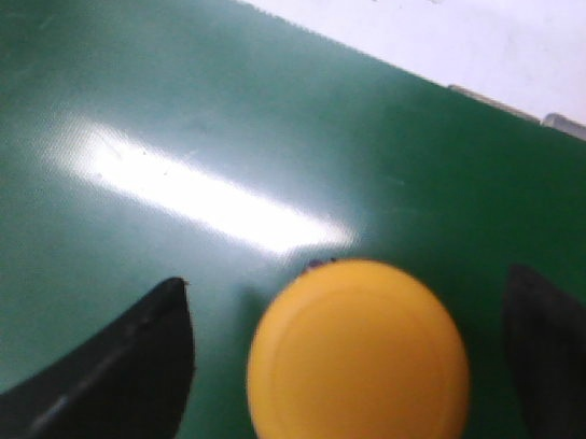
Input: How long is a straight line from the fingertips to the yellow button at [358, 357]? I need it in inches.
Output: It's 0.4 in.
